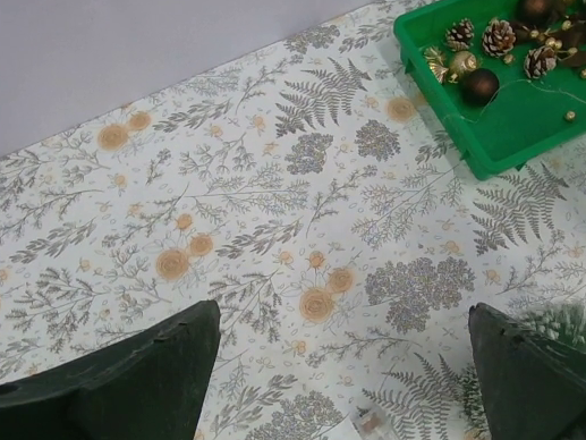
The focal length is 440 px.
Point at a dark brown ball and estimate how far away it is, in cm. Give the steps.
Location: (535, 6)
Endpoints: (517, 6), (553, 6)
Span in pixels = 553 − 517 = 36 px
Real span ≈ 4.8 cm
Distance from the camera = focal length × real span / span in pixels = 440 × 4.8 / 36 = 58.7 cm
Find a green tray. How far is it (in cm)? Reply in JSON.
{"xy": [495, 137], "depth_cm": 58.5}
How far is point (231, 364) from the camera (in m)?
0.502
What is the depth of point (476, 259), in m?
0.538
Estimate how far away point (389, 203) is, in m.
0.559
